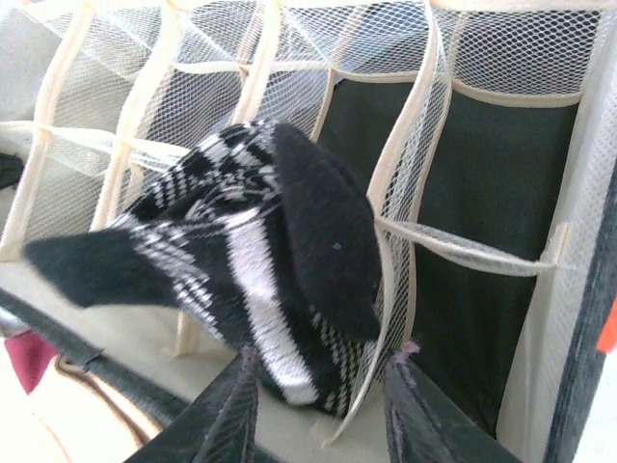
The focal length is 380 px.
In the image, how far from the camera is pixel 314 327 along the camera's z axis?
11.7 cm

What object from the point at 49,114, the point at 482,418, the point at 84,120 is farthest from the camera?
the point at 84,120

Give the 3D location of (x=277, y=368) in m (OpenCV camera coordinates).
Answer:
(-0.011, 0.043, 0.118)

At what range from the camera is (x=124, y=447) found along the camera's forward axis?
243 mm

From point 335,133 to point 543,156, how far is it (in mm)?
114

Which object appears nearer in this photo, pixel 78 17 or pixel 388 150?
pixel 388 150

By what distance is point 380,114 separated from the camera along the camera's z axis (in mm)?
220

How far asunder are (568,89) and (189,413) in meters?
0.22

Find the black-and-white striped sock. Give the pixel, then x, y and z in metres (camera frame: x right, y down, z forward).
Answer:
[241,280], at (-0.020, 0.013, 0.106)

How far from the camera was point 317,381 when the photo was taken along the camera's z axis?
120 mm

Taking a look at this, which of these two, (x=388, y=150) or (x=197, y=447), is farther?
(x=388, y=150)

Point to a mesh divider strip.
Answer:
[386,289]

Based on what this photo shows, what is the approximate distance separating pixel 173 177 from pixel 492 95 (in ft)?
0.55

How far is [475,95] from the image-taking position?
0.664 feet

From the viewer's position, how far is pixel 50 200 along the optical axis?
21.5cm

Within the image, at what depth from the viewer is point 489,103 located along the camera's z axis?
0.658ft

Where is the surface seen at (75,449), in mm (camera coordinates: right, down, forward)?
(-162, 148, 255)

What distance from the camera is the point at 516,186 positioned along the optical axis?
0.19 meters

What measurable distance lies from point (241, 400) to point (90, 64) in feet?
0.82
